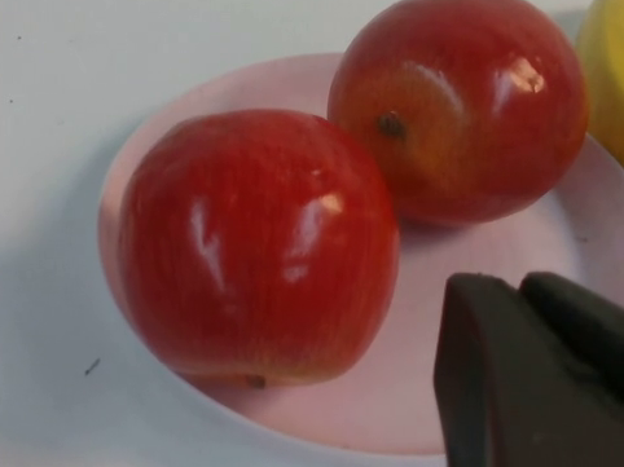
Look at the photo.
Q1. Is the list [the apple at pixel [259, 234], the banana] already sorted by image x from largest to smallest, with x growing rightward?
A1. no

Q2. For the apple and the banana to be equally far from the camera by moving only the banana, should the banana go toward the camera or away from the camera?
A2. toward the camera

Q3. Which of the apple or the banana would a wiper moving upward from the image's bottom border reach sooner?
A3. the apple

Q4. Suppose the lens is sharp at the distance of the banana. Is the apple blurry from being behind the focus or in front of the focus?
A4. in front of the focus

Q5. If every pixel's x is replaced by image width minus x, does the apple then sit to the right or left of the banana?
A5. right

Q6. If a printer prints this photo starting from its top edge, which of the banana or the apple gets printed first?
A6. the banana

